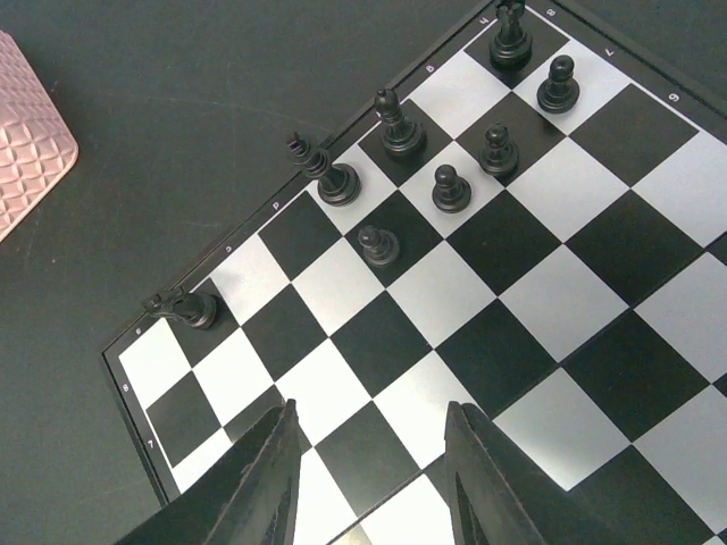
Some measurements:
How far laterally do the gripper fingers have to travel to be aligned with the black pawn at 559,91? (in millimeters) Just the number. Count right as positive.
+73
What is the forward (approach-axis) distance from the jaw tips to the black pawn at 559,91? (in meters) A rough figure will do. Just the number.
0.11
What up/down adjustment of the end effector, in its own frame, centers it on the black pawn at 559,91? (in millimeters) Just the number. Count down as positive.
-61
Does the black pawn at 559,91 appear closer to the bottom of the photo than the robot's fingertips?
no
